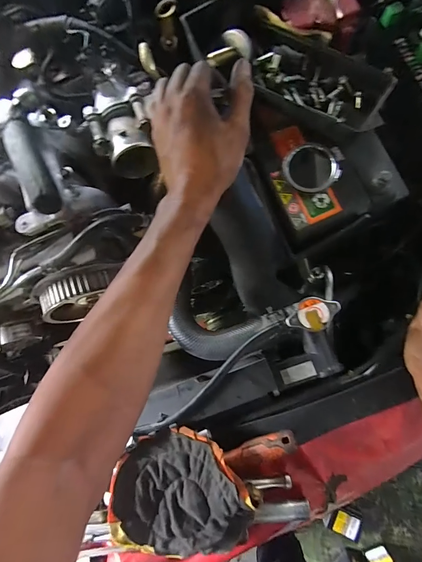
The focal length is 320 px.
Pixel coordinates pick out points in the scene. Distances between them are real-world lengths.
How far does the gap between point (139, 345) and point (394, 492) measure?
60.63 inches

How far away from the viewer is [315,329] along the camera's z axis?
1.291ft

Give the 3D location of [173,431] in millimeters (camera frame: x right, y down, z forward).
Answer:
(-48, 197, 412)

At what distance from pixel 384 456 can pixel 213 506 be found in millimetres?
248

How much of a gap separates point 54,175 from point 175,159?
8.85 inches

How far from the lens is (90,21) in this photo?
0.424 m

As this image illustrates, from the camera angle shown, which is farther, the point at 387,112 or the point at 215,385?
the point at 387,112

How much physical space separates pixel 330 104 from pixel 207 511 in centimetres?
53.9

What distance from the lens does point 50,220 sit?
42.3cm

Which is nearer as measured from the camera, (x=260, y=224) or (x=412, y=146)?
(x=260, y=224)

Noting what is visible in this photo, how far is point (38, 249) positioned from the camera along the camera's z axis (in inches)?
17.13

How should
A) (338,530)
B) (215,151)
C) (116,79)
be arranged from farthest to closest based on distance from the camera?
(338,530) → (116,79) → (215,151)

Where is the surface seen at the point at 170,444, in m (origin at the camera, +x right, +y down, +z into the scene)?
(-0.053, 0.214, 0.413)

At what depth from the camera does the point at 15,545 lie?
0.566ft

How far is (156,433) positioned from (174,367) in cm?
11.1

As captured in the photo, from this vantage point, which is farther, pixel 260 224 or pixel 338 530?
pixel 338 530

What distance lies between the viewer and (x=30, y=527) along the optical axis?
182 mm

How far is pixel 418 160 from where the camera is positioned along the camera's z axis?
19.01 inches

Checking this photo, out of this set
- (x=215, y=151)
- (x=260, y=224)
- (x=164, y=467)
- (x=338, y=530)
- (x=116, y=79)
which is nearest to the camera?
(x=215, y=151)

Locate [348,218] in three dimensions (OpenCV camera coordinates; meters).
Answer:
(0.176, -0.080, 0.402)

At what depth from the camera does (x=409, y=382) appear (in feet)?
1.330

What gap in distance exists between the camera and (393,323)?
0.523m

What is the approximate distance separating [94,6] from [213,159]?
0.338 metres
